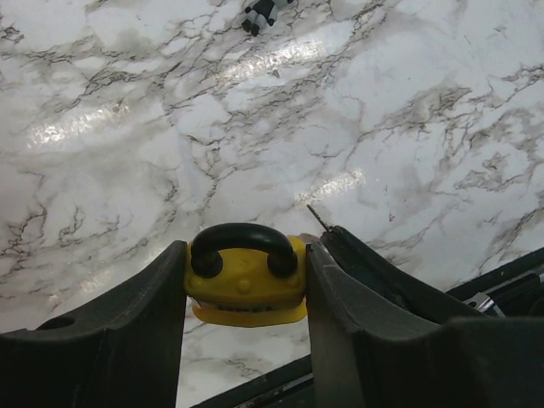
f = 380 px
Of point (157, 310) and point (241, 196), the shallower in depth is point (157, 310).
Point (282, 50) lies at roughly 33 cm from the camera.
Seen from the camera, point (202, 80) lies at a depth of 31 cm.
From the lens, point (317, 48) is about 33 cm away.
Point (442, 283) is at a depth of 42 cm.
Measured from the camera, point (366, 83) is 35 cm away.
